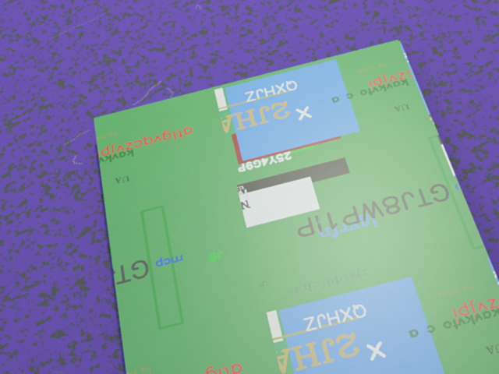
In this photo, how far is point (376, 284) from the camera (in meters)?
0.456

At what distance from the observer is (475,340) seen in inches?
17.03

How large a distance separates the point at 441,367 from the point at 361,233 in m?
0.073

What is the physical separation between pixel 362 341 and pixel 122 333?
0.100m

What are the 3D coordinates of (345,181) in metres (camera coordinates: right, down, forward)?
(0.043, -0.002, 0.493)

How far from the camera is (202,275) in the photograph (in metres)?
0.475

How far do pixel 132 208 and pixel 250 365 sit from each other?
0.103m

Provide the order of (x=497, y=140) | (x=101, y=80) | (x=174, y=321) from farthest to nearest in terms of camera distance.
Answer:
(x=101, y=80), (x=497, y=140), (x=174, y=321)

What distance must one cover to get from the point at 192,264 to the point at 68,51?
17.7 cm

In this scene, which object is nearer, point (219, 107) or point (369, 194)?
point (369, 194)

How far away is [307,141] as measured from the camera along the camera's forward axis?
20.18 inches

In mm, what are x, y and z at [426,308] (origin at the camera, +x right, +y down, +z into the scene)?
(71, 49, 445)

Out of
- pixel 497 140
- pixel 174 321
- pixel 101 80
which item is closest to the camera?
pixel 174 321

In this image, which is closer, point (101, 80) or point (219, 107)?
point (219, 107)

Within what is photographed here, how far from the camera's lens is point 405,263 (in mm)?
461

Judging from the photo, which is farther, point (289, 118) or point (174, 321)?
point (289, 118)

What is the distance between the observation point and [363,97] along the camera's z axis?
1.719 feet

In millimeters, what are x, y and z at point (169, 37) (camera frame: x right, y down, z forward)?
(-43, -80, 593)

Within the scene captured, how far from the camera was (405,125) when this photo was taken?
1.667ft

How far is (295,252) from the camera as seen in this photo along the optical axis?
0.474m

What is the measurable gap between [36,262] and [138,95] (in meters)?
0.108

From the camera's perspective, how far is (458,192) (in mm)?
479

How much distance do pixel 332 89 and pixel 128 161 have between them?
0.339 feet
